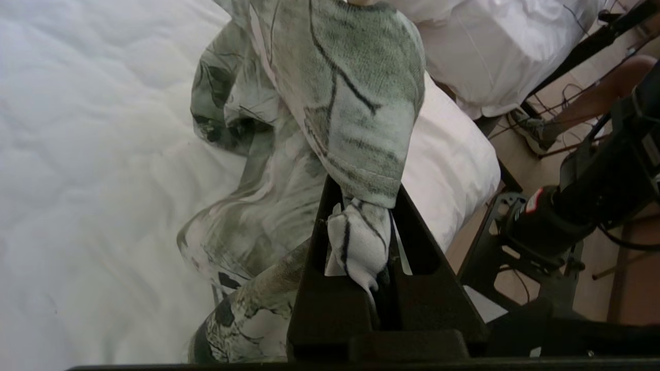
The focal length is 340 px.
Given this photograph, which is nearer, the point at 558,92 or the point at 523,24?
the point at 523,24

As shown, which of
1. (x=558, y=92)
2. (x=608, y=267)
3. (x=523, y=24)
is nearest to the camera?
(x=523, y=24)

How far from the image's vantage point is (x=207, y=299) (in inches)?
12.10

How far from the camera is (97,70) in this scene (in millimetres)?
353

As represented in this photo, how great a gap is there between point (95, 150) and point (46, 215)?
0.240 ft

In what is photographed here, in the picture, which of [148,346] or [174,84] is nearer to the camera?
[148,346]

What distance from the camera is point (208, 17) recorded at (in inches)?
17.41

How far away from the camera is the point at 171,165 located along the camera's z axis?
0.35 metres

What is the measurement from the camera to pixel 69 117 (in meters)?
0.32

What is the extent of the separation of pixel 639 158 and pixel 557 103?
217.7 cm

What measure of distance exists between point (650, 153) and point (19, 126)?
0.62 m

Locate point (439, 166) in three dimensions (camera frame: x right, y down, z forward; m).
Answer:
(0.167, -0.038, 0.514)

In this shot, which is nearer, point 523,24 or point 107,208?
point 107,208

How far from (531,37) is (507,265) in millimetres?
757

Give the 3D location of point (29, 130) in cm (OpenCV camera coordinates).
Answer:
(-28.1, -5.6, 30.4)

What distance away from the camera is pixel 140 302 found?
0.29 meters

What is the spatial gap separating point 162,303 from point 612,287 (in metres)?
2.10

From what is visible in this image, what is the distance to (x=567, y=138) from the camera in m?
1.87

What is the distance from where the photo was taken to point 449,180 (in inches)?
20.34

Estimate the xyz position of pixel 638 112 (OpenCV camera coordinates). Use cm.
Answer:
(31.7, -8.1, 34.1)

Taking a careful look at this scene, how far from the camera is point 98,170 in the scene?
320 millimetres

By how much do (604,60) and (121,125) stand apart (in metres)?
3.36

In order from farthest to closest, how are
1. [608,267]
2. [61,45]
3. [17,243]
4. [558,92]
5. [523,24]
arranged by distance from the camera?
1. [558,92]
2. [608,267]
3. [523,24]
4. [61,45]
5. [17,243]
